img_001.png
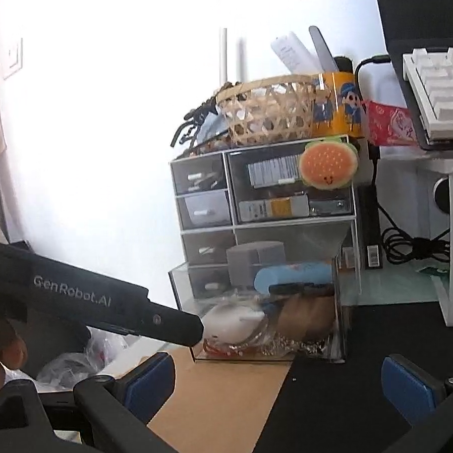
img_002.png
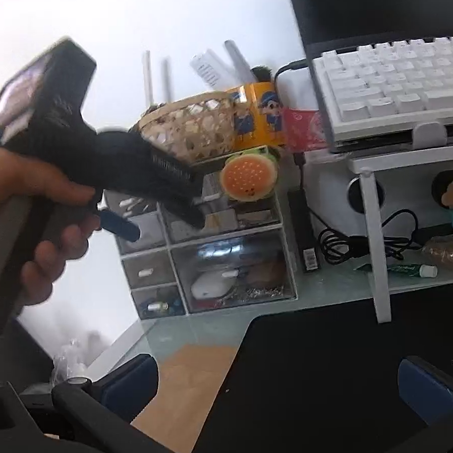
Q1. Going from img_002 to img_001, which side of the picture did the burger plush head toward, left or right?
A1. right

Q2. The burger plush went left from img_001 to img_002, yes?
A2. yes

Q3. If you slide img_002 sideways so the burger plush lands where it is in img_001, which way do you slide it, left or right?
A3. right

